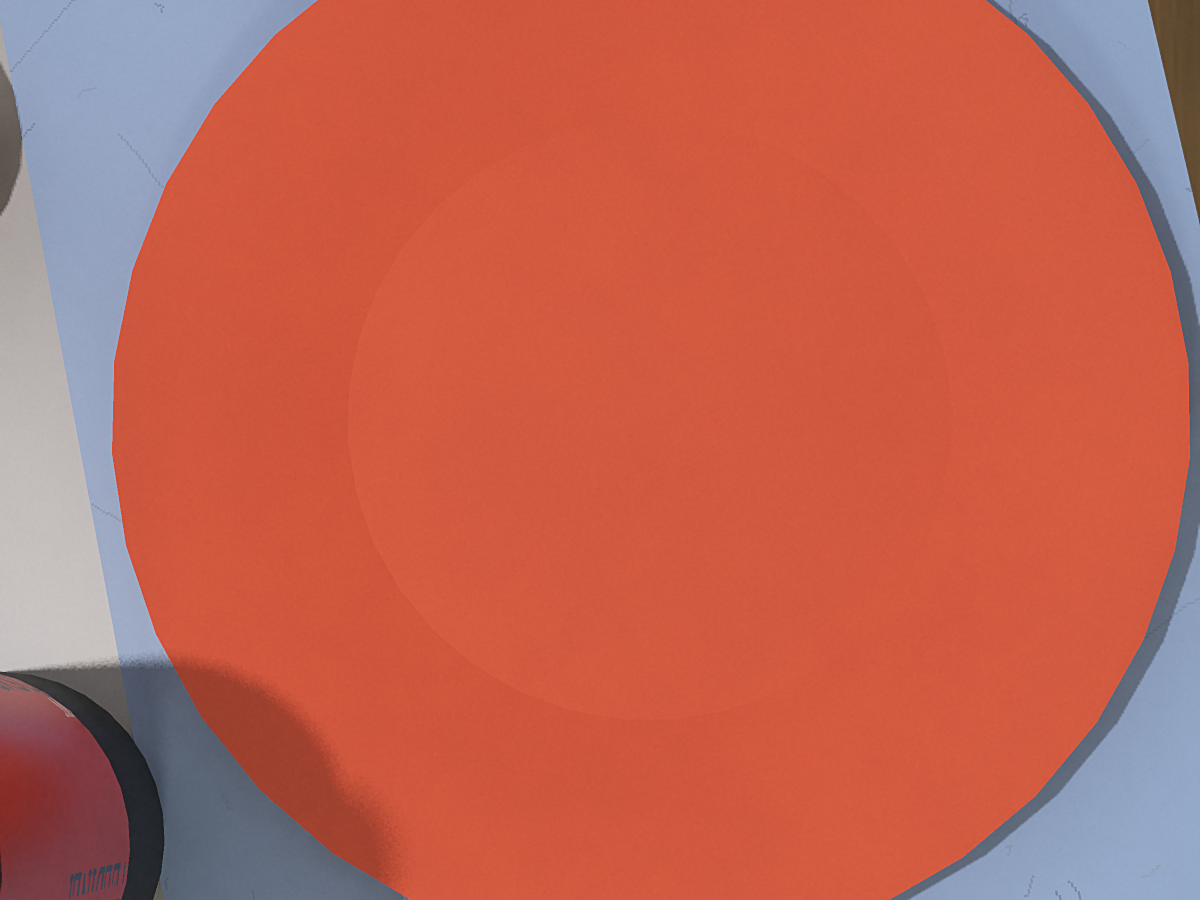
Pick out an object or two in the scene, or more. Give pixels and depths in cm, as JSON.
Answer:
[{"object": "plate", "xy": [651, 438], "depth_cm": 61.4}]

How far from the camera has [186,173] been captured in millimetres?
607

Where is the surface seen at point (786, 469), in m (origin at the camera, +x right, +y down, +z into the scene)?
(0.042, 0.004, 0.612)

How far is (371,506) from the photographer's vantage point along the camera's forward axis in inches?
24.17

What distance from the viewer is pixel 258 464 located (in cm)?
60.9

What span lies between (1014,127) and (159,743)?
23.7cm

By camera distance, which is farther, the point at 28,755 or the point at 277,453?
the point at 277,453

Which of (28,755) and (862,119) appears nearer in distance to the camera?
(28,755)

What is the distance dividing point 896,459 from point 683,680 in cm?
6.9

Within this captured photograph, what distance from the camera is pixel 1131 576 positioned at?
593 mm

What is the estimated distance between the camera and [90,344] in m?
0.62

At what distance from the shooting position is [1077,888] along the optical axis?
60.5cm

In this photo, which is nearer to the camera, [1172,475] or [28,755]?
[28,755]

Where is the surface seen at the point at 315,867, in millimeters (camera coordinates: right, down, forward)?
(-64, 94, 610)

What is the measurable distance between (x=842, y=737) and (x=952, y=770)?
25 mm

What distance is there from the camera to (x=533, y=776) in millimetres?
601

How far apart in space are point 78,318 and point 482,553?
10.8 centimetres

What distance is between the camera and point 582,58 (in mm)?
618
